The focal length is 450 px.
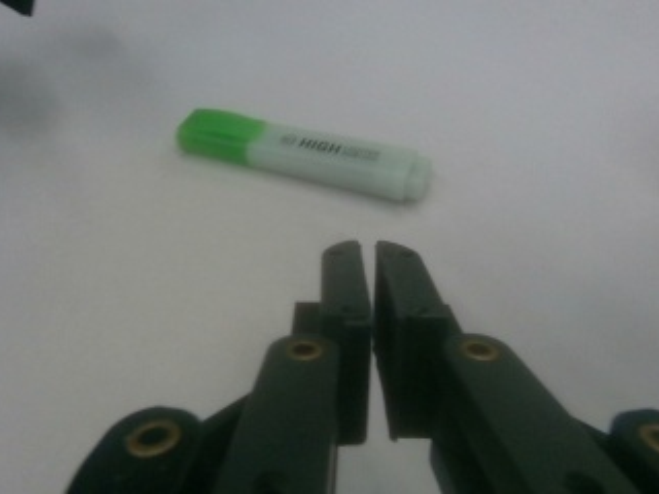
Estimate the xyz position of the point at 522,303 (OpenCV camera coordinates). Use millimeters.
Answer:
(72, 21, 168)

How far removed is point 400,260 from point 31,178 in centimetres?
21.0

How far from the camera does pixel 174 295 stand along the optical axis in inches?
6.93

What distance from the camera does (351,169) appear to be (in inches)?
7.91

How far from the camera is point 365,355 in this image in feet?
0.246

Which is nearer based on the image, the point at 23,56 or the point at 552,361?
the point at 552,361

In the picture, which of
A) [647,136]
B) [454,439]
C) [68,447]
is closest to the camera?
[454,439]

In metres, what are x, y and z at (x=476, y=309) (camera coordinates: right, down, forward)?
(0.055, 0.023, 0.167)

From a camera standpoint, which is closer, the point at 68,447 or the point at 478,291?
the point at 68,447

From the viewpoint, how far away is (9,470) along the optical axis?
13.9 cm

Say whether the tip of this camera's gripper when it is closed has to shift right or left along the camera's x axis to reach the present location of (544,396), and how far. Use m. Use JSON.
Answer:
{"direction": "right", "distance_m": 0.020}

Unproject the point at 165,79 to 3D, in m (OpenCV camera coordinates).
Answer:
(-0.099, -0.101, 0.269)

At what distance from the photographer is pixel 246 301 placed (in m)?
0.174

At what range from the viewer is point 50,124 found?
24.6 cm

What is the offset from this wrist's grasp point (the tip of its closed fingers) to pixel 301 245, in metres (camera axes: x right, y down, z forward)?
(-0.020, -0.007, 0.076)

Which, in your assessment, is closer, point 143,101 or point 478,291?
point 478,291

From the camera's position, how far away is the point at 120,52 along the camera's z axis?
0.289 metres

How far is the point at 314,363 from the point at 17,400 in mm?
141

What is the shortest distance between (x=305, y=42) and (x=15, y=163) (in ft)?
0.598

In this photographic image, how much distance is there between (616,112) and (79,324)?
0.273 metres

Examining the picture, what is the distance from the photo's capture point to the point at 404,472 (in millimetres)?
135

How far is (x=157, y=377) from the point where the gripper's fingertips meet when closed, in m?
0.090

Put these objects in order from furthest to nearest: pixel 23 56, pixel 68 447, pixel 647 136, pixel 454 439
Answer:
pixel 23 56 → pixel 647 136 → pixel 68 447 → pixel 454 439

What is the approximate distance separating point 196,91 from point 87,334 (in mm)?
155

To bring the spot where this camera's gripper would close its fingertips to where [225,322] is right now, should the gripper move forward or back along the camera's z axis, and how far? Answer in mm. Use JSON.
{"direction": "forward", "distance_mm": 56}

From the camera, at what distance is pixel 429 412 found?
75 mm

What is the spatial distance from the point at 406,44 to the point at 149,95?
0.526 ft
